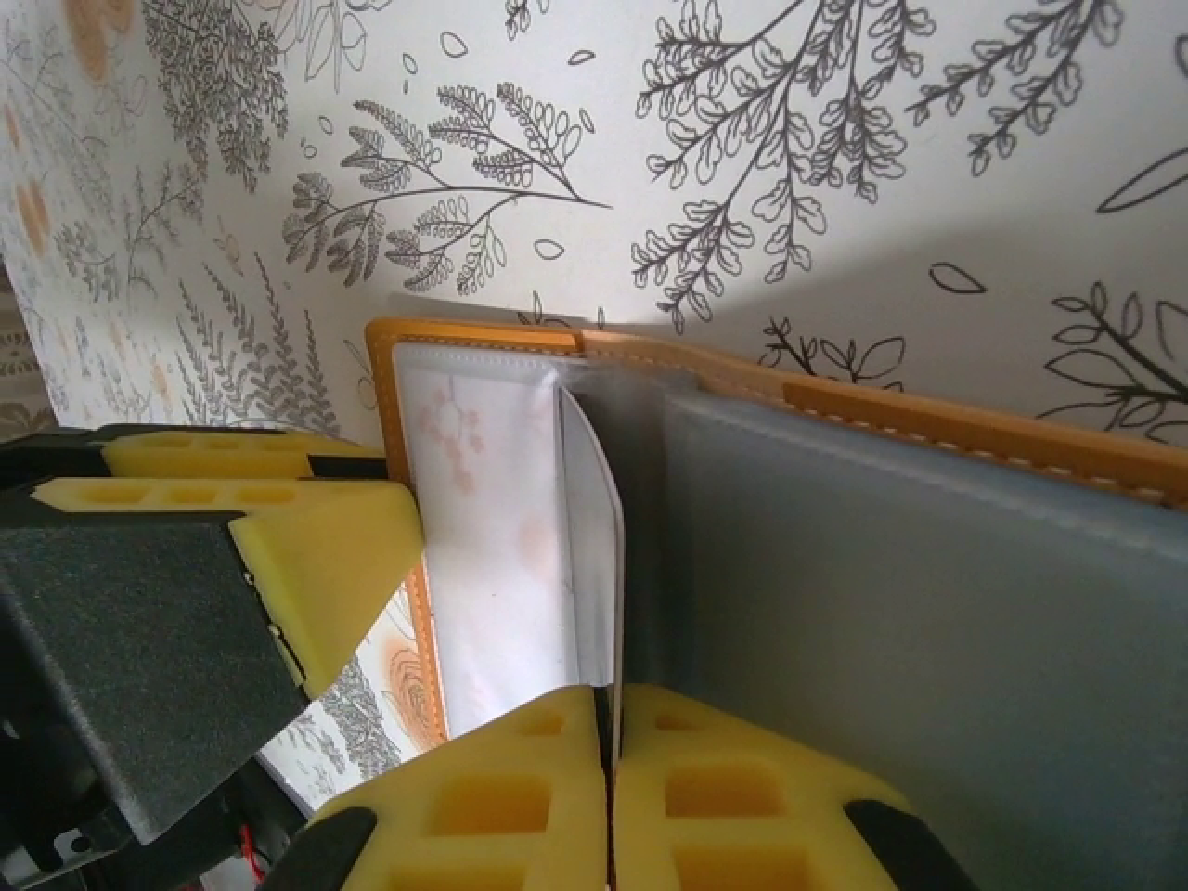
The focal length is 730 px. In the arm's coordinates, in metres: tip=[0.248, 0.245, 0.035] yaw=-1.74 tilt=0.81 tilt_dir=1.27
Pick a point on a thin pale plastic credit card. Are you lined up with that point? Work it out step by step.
Thin pale plastic credit card: pixel (591, 539)
Going straight down, the gripper lands at: (681, 669)
Offset right in the picture ≈ -0.016 m
Offset up in the picture ≈ 0.017 m
Picture right, in the arm's axes = (cos(yaw), sin(yaw)) = (cos(-1.74), sin(-1.74)) = (-0.168, -0.986)
Picture up, in the arm's axes = (-sin(yaw), cos(yaw)) = (0.986, -0.168)
Move = offset right · picture right + offset up · picture up = -0.016 · (-0.168, -0.986) + 0.017 · (0.986, -0.168) = (0.019, 0.013) m
Target = tip + move = (0.248, 0.245) + (0.019, 0.013) = (0.267, 0.258) m
Length of the move = √(0.019² + 0.013²) = 0.023 m
Lined up (within 0.02 m)? 0.023 ≥ 0.02, so no
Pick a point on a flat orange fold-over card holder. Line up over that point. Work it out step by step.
Flat orange fold-over card holder: pixel (483, 340)
Going straight down, the gripper lands at: (681, 669)
Offset right in the picture ≈ -0.049 m
Offset up in the picture ≈ 0.040 m
Picture right, in the arm's axes = (cos(yaw), sin(yaw)) = (cos(-1.74), sin(-1.74)) = (-0.168, -0.986)
Picture up, in the arm's axes = (-sin(yaw), cos(yaw)) = (0.986, -0.168)
Move = offset right · picture right + offset up · picture up = -0.049 · (-0.168, -0.986) + 0.040 · (0.986, -0.168) = (0.048, 0.042) m
Target = tip + move = (0.248, 0.245) + (0.048, 0.042) = (0.296, 0.287) m
Length of the move = √(0.048² + 0.042²) = 0.064 m
Lined up before the move (within 0.02 m)? 0.064 ≥ 0.02, so no
